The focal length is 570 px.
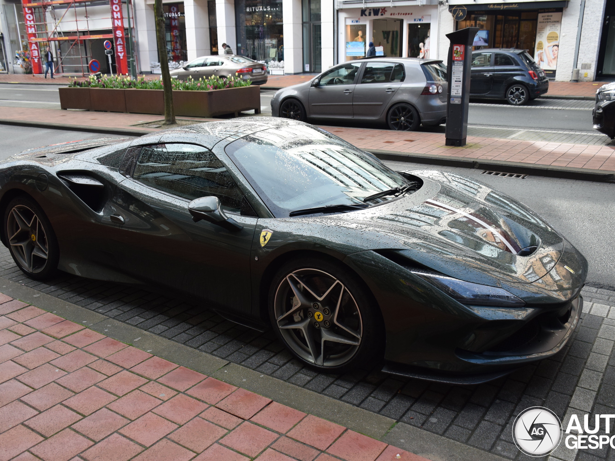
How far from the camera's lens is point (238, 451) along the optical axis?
2.65m

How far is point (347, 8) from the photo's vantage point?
2847 centimetres

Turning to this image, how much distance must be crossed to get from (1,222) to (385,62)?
10007 millimetres

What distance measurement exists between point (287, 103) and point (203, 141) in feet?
35.1

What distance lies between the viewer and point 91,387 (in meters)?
3.19

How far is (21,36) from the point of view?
4472cm

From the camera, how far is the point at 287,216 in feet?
11.4

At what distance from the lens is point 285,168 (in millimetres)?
3781

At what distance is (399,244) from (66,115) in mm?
16274

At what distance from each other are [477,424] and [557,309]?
0.73m

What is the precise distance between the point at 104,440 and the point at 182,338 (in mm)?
1179

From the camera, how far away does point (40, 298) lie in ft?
14.5

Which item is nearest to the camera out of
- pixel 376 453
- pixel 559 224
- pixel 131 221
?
pixel 376 453

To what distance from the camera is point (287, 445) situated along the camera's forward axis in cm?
269

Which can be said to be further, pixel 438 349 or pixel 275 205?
pixel 275 205

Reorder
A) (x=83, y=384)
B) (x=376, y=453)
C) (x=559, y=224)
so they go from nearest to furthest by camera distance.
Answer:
(x=376, y=453) < (x=83, y=384) < (x=559, y=224)

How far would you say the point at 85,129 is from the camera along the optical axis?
1428 cm

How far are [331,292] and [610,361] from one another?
1734 mm

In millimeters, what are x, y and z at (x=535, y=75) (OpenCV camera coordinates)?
(6702, -4563, 17115)

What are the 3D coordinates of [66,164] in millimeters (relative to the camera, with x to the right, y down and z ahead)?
(-1934, -530, 4557)

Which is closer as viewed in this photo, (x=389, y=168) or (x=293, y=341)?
(x=293, y=341)

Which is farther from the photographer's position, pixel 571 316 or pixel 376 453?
pixel 571 316

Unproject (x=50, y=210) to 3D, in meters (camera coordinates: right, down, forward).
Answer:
(-2.04, -0.16, 4.51)
